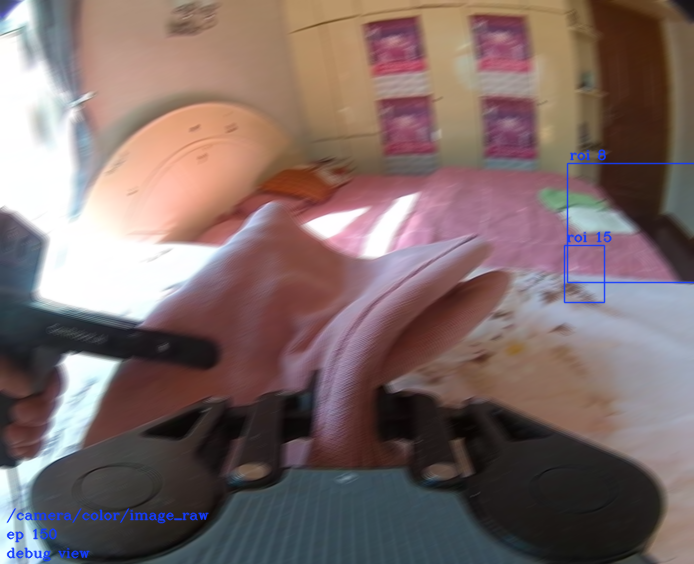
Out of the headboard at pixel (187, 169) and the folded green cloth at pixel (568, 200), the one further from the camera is the headboard.
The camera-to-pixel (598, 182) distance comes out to 201.9 centimeters.
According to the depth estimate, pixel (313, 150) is 240.1 centimeters from the camera.
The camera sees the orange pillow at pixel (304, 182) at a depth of 167.6 centimeters.
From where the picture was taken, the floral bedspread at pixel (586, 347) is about 24.9 centimeters away.
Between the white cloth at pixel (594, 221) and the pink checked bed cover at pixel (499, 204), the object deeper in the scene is the pink checked bed cover.
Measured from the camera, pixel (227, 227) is 143.4 centimeters away.
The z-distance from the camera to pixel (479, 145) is 197.9 centimeters.
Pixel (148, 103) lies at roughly 105.7 centimeters from the camera.
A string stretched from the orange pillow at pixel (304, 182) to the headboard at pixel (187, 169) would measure 64.0 centimeters.
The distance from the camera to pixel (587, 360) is 23.7 centimeters.
